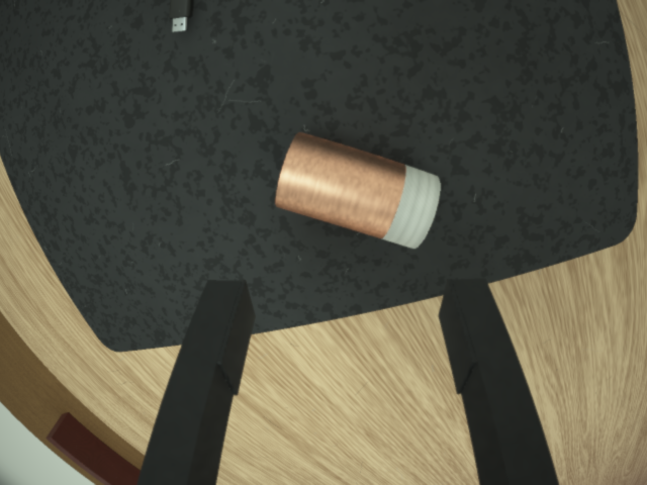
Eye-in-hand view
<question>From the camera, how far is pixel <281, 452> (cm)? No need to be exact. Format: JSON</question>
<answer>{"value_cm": 28}</answer>
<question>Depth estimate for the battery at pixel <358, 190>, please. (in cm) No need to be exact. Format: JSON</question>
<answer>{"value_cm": 13}</answer>
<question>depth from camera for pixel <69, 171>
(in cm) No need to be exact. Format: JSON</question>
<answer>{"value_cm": 18}</answer>
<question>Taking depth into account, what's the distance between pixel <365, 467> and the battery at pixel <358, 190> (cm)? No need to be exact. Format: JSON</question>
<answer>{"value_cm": 28}</answer>
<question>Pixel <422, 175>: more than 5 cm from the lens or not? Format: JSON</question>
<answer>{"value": true}</answer>
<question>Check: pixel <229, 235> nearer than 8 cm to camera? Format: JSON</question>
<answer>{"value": false}</answer>
